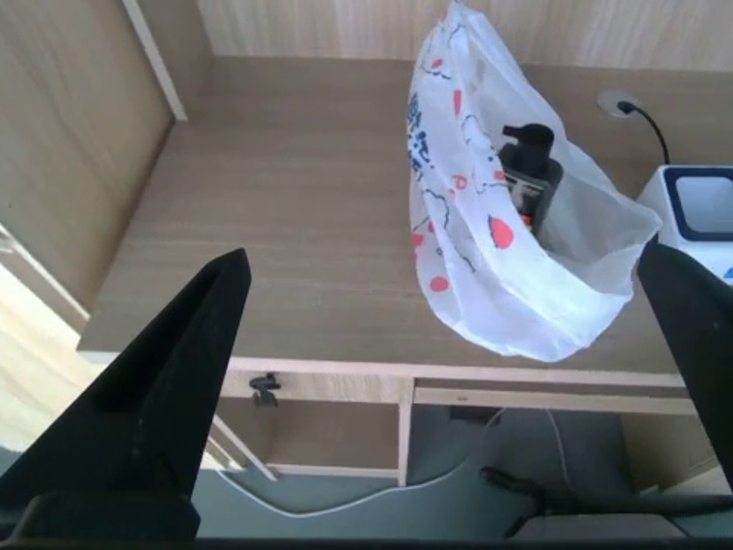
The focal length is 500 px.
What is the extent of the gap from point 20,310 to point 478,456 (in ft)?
2.870

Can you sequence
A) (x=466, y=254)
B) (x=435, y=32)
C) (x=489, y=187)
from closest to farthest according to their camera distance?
(x=489, y=187) → (x=466, y=254) → (x=435, y=32)

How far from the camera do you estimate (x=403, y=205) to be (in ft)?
1.849

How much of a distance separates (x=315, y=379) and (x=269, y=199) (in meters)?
0.204

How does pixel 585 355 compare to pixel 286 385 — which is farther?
pixel 286 385

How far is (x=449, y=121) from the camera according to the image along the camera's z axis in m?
0.468

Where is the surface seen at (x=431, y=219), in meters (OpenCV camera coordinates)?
(0.058, -0.051, 0.467)

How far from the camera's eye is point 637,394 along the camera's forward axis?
1.723 ft

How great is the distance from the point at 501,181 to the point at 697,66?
49.3 cm

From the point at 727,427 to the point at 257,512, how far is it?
1.081 meters

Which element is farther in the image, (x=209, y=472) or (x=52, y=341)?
(x=209, y=472)

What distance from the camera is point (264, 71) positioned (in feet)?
2.327

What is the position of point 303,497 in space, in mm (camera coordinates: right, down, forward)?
(-133, 455, 1042)

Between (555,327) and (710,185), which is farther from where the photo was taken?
(710,185)

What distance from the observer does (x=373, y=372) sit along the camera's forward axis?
46.3 cm

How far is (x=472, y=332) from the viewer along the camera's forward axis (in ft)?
1.383

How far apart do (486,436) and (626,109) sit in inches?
28.60

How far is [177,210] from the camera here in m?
0.567

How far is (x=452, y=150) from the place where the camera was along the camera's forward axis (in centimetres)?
45.4

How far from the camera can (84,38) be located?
49.6 centimetres

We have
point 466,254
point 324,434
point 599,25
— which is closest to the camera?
point 466,254

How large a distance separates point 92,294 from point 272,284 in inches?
7.55

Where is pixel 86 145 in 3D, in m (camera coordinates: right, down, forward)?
(-0.275, -0.126, 0.512)
